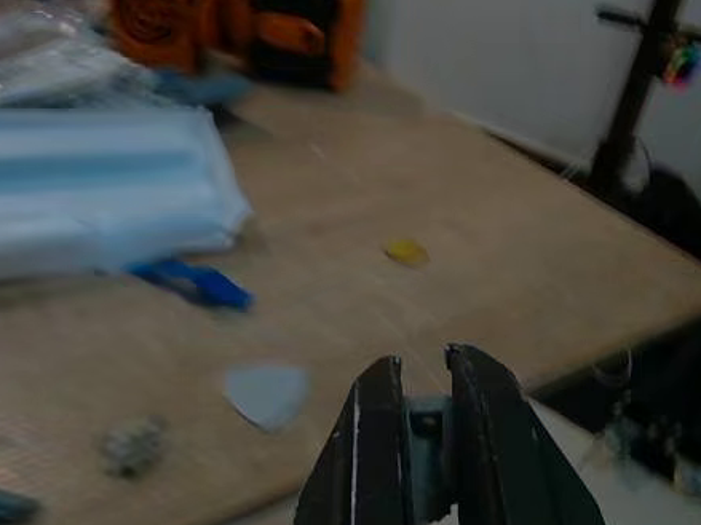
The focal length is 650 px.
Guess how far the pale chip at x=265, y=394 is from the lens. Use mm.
about 254 mm
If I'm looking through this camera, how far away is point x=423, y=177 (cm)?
about 41.1 cm
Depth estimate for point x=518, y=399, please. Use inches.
about 3.4 in
